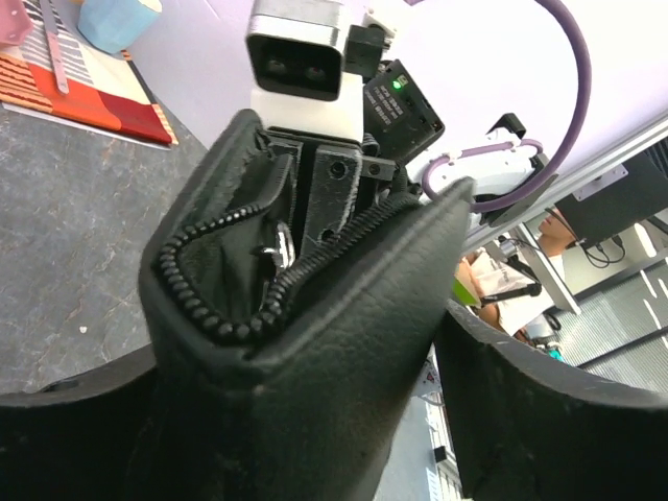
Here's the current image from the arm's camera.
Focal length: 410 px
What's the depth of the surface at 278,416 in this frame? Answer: ~6.2 cm.
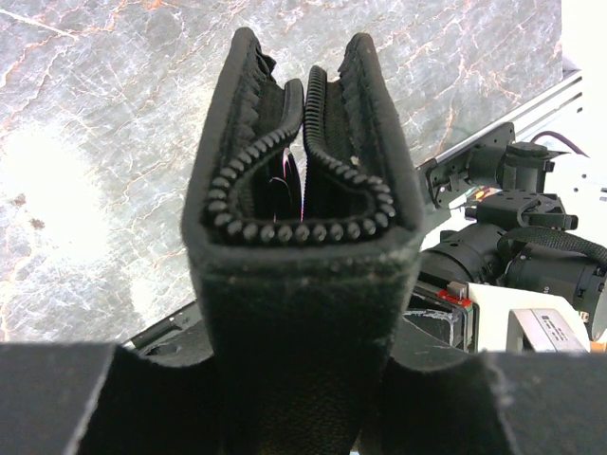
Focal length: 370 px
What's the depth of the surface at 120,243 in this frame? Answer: ~39.1 cm.
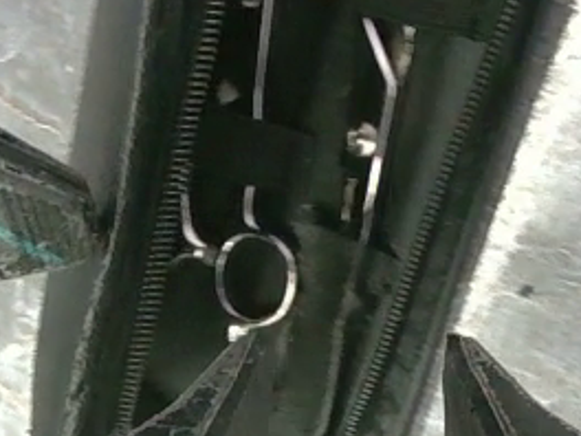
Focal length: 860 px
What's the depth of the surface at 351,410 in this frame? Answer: ~20.6 cm.
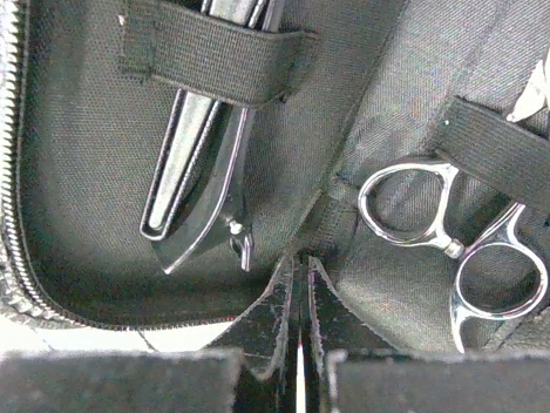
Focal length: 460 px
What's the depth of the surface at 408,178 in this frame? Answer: ~12.8 cm.
